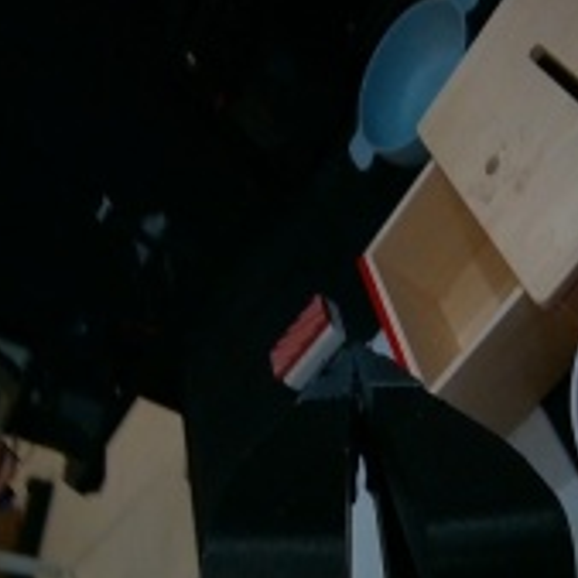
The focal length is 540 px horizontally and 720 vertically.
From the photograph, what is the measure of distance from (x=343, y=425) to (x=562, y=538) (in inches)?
1.65

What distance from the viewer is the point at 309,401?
0.358ft

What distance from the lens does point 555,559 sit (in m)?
0.068

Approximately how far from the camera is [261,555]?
0.071 m

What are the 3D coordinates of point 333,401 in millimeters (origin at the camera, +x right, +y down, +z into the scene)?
(9, 17, 108)

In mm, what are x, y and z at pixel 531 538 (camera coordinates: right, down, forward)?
(33, 25, 69)

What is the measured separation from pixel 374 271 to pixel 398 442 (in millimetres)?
342

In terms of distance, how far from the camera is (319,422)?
0.101 meters

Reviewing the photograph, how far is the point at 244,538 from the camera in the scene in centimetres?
7.3

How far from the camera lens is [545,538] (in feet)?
0.224

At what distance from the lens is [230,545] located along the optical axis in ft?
0.238

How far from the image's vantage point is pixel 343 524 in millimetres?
74

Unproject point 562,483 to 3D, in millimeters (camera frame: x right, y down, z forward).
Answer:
(184, 98, 342)

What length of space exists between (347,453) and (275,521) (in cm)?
2.1

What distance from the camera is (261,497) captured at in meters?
0.080

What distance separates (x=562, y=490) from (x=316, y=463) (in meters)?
0.319

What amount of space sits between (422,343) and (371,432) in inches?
11.24

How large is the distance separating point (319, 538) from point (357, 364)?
5.8 centimetres
